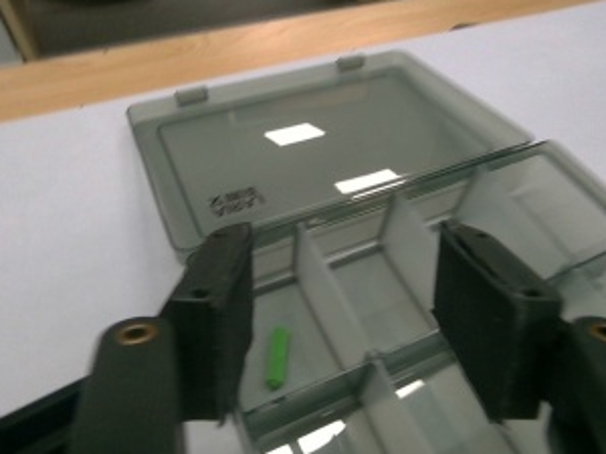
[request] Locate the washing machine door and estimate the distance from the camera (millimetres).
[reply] I can't find the washing machine door in this picture.
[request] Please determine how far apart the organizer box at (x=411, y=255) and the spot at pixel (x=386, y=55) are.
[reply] Just about 185mm.
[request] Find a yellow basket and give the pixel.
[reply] I'd need a view that shows the yellow basket, and this one doesn't.
